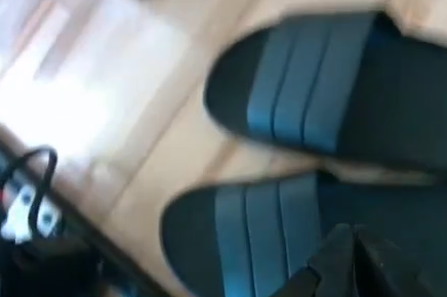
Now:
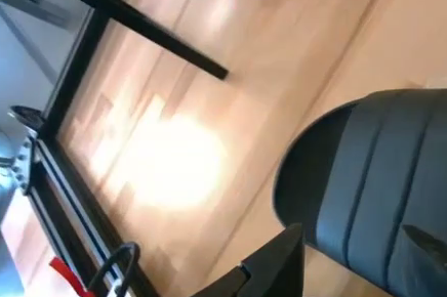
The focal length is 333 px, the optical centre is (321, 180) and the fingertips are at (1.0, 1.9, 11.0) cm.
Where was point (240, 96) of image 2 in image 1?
[161, 18]
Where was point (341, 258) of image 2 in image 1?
[268, 132]
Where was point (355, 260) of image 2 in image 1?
[279, 129]
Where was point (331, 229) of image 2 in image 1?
[260, 111]
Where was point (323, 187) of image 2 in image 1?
[249, 89]
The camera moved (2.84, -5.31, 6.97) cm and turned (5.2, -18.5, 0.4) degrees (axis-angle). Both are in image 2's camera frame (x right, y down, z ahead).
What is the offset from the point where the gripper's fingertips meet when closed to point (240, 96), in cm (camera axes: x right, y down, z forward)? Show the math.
In image 1: (161, 18)
Lens distortion: small
With the camera's turn undone = (161, 18) rotated by (-5.2, 18.5, -0.4) degrees = (282, 67)
Disparity in x = 282 - 240 = 42 px
Pixels from centre = 282 - 321 = -39 px
Depth = (focal length * move right - pixels from centre * move ahead) / disparity = (333 * 2.84 - (-39) * 6.97) / 42 = (945.72 - (-271.83)) / 42 = 1217.55 / 42 = 29.0 cm
Right of the camera = (x - centre x) * depth / focal length = (240 - 321) * 29.0 / 333 = -7.1 cm
Down from the camera = (y - centre y) * depth / focal length = (96 - 180) * 29.0 / 333 = -7.3 cm
From the fingertips = (right, down, depth) - fingertips = (-7.1, -7.3, 29.0) - (1.0, 1.9, 11.0) = (-8.1, -9.2, 18.0) cm
If I closed now, would that point be between the fingertips? no
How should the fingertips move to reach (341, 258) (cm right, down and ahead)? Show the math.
In image 1: (268, 132)
Lens distortion: small
With the camera's turn undone = (268, 132) rotated by (-5.2, 18.5, -0.4) degrees = (376, 163)
Disparity in y = 163 - 258 = -95 px
Pixels from centre = 163 - 180 = -17 px
Depth = (focal length * move down - pixels from centre * move ahead) / disparity = (333 * (-5.31) - (-17) * 6.97) / (-95) = (-1768.23 - (-118.49)) / (-95) = -1649.74 / (-95) = 17.4 cm
Right of the camera = (x - centre x) * depth / focal length = (341 - 321) * 17.4 / 333 = 1.0 cm
Down from the camera = (y - centre y) * depth / focal length = (258 - 180) * 17.4 / 333 = 4.1 cm
From the fingertips = (right, down, depth) - fingertips = (1.0, 4.1, 17.4) - (1.0, 1.9, 11.0) = (0.0, 2.2, 6.4) cm
If I closed now, would that point be between the fingertips? no
